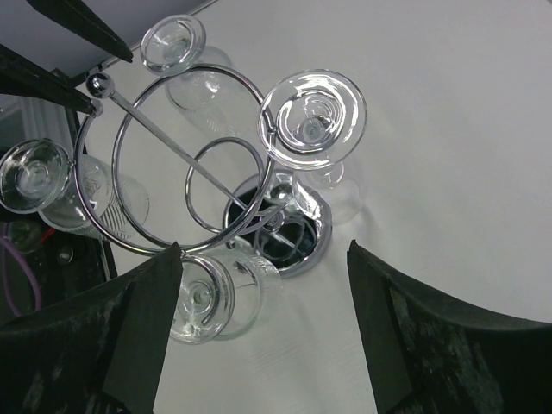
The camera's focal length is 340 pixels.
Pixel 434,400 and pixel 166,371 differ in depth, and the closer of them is pixel 434,400.
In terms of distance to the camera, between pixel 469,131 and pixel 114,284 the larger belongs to pixel 469,131.
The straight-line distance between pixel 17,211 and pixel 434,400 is 275 millimeters.
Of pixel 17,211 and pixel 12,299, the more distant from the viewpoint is pixel 12,299.
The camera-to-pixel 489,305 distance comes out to 367 millimeters.
